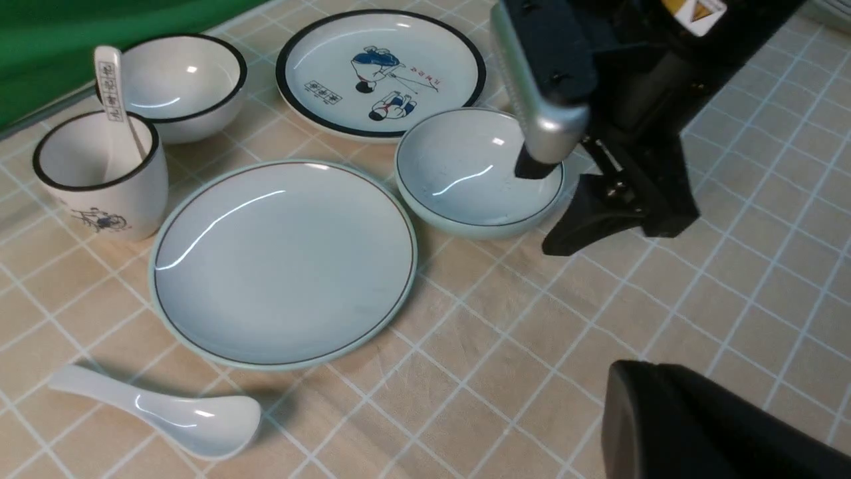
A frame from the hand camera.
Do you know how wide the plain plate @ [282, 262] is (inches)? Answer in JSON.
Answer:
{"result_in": 7.1}
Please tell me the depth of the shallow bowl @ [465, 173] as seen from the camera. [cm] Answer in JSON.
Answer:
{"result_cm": 49.4}
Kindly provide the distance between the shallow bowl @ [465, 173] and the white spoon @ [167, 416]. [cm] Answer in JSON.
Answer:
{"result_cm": 28.1}
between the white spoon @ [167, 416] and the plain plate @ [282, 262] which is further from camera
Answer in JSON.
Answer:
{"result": "plain plate"}
